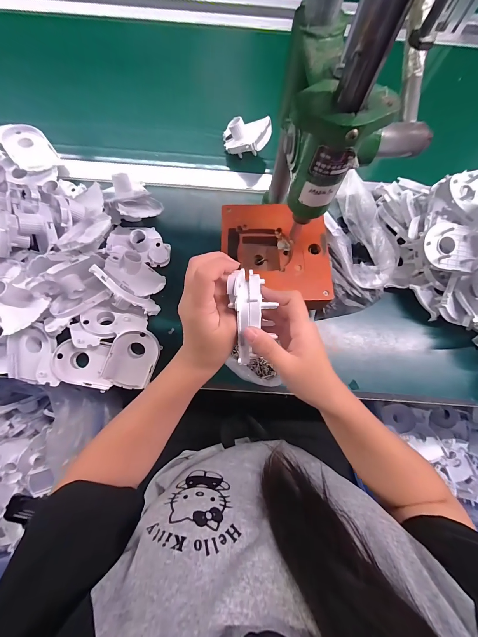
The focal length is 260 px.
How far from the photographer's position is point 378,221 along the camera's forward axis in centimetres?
42.6

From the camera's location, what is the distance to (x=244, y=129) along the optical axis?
45.6cm

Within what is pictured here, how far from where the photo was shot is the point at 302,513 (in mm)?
238

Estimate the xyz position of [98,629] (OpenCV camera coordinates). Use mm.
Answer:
(-89, 198, 166)

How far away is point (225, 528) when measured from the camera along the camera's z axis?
0.771 ft

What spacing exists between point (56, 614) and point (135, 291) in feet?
1.010

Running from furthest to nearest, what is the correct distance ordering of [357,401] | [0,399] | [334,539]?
[0,399] > [357,401] > [334,539]

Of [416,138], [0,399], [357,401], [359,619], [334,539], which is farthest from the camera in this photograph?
[0,399]

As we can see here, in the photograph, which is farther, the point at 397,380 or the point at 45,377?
the point at 397,380

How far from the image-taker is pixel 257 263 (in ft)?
1.314

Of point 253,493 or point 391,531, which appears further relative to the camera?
point 253,493

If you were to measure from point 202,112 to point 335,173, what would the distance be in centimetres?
106.2

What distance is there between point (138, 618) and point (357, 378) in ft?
1.143

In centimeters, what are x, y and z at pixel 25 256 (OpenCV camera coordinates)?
(-32.3, -9.3, 39.5)

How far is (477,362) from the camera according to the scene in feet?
1.461

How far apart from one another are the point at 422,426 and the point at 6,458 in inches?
36.86

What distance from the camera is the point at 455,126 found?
0.717 meters

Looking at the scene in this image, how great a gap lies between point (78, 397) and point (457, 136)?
1129 mm

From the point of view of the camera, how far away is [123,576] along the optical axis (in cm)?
20.1

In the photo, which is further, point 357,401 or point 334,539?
point 357,401

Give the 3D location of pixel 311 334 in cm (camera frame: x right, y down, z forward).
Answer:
(7.1, 1.5, 25.6)

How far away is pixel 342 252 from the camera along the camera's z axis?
1.292 ft

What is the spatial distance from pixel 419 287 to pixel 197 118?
1.048 metres
